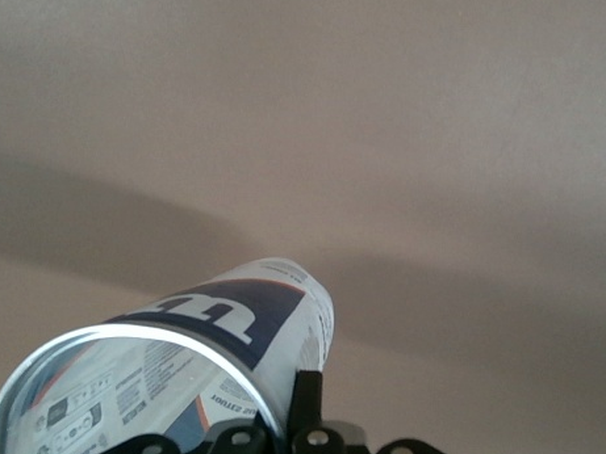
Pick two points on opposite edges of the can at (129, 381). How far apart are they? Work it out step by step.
Physical span ≈ 7.5 cm
Endpoints: (13, 371), (291, 397)
Span in the image = √((291 - 13)² + (397 - 371)²) = 279 px
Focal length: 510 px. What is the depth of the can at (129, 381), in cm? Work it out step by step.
Depth = focal length × physical span / span in the image = 510 × 7.5 / 279 = 13.7 cm
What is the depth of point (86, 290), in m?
0.414
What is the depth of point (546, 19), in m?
0.383
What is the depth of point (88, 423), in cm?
16.2
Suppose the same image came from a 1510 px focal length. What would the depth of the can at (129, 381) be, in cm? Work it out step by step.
Depth = focal length × physical span / span in the image = 1510 × 7.5 / 279 = 40.6 cm
